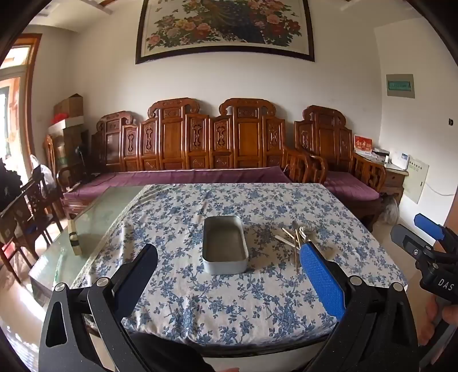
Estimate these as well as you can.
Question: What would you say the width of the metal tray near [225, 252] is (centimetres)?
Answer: Close to 13.7 centimetres.

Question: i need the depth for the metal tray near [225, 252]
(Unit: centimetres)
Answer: Approximately 51.5 centimetres.

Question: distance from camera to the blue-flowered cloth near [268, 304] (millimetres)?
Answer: It's roughly 349 millimetres from the lens.

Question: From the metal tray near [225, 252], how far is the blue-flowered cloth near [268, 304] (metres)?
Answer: About 0.212 metres, straight-line.

